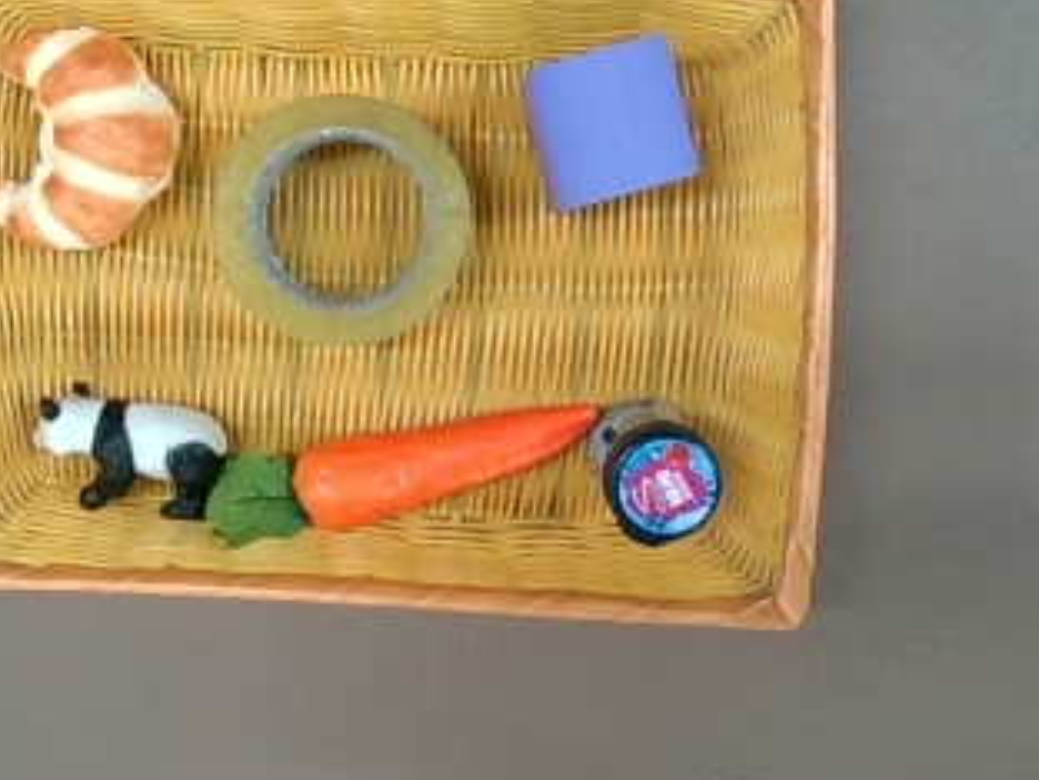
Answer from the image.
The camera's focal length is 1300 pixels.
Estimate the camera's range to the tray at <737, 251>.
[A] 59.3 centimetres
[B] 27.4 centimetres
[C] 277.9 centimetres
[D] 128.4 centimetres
[A]
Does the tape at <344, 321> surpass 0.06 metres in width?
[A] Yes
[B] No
[A]
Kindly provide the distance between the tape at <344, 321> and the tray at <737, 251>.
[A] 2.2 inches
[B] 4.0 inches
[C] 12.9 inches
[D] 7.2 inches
[D]
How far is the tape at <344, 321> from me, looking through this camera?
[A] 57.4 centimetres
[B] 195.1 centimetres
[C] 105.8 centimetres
[A]
